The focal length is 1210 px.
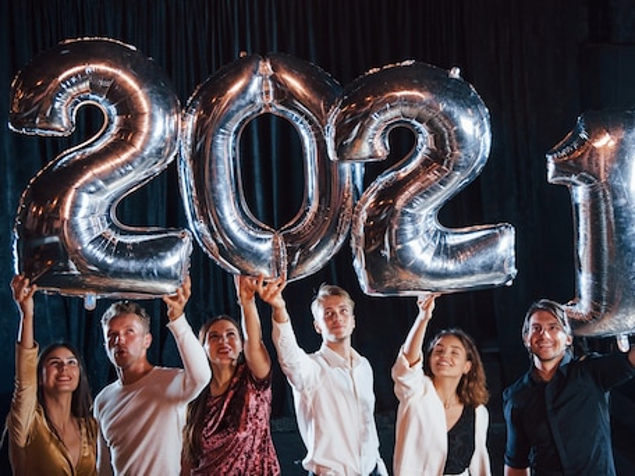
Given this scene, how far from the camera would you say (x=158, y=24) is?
6.56m

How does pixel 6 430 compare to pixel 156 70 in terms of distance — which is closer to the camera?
pixel 156 70

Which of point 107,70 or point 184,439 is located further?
point 184,439

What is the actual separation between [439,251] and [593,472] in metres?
1.07

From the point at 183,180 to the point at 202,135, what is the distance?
0.51 feet

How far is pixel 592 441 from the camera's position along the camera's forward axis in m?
4.00

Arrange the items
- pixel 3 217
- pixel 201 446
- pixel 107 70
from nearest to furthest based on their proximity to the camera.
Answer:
pixel 107 70 → pixel 201 446 → pixel 3 217

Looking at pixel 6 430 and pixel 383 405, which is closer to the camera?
pixel 6 430

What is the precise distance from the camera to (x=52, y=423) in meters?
4.02

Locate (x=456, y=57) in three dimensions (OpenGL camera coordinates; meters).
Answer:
(0.74, 0.97, -6.51)

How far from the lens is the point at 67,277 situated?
3385mm

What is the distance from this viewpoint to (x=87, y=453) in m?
4.05

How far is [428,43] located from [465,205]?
2.98 feet

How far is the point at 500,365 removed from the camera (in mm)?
6655

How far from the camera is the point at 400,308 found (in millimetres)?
6736

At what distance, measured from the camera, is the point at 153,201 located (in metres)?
6.69

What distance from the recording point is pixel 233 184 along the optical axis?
346 cm

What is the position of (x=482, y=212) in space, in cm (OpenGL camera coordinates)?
(91, 14, -669)

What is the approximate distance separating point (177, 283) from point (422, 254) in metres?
0.71

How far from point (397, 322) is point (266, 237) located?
131 inches

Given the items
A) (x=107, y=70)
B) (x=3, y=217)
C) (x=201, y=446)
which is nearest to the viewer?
(x=107, y=70)

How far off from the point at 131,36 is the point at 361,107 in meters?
3.54

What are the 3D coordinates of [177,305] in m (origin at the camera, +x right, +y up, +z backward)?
(-0.45, -0.22, -3.94)
